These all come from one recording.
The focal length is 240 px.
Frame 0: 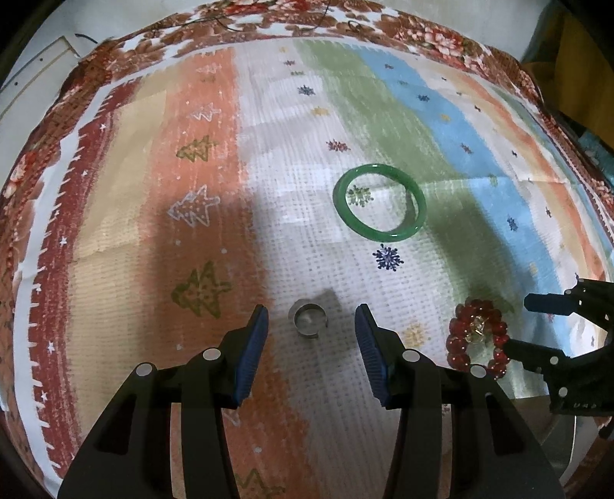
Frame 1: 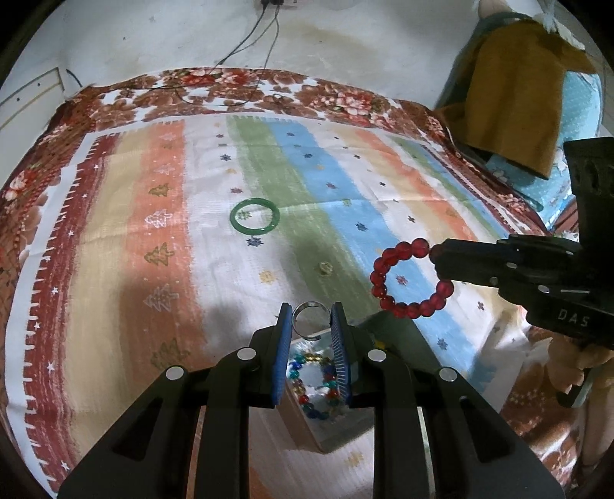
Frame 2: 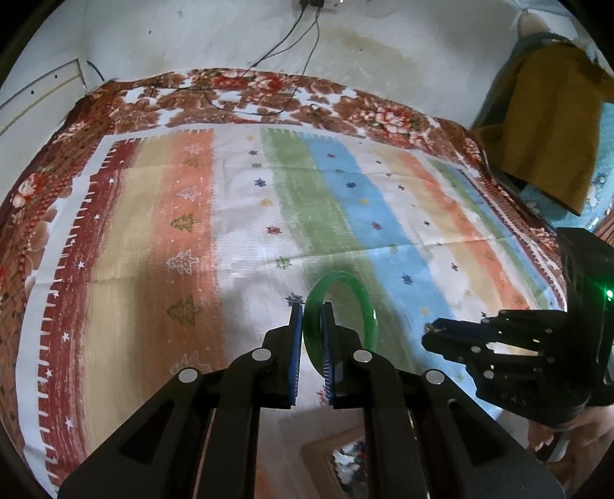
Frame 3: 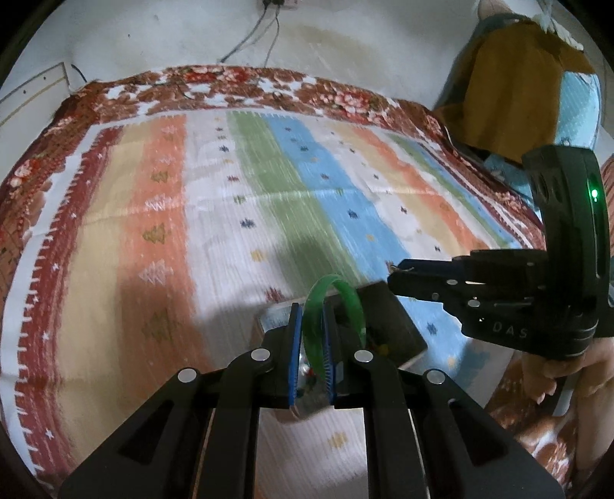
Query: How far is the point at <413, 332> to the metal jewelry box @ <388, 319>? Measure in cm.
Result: 3.6 cm.
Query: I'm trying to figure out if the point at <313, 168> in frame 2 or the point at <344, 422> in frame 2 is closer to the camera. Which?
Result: The point at <344, 422> in frame 2.
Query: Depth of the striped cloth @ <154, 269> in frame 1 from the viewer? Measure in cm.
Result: 24.1 cm.
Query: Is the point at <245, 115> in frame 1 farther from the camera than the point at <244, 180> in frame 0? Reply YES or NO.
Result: YES.
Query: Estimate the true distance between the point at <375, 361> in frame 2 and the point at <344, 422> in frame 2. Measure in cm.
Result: 19.0 cm.
